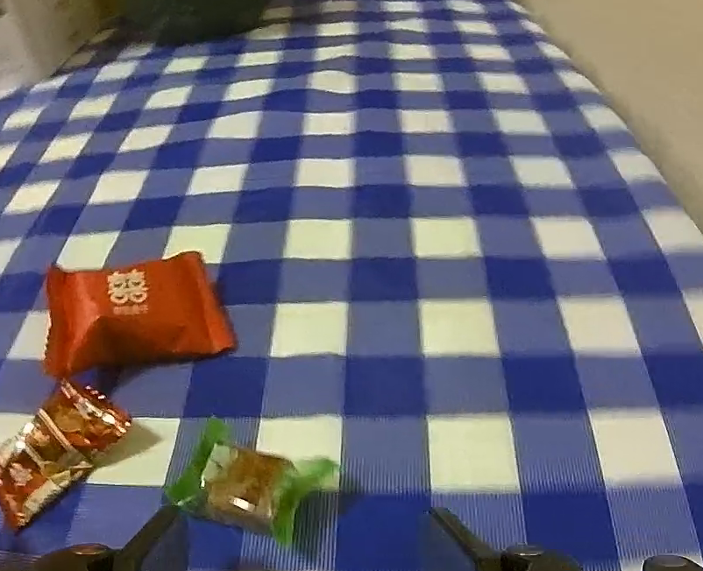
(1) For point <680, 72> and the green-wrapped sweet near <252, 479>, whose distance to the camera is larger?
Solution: Point <680, 72> is further away.
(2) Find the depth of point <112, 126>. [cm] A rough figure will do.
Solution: Looks like 39 centimeters.
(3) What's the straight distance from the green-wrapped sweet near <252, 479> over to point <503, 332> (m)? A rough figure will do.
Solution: Around 0.11 meters.
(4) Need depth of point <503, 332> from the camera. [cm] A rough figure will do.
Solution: That's 24 centimeters.
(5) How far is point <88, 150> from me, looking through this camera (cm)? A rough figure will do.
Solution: Around 37 centimeters.
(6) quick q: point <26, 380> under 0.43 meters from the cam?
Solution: Yes.
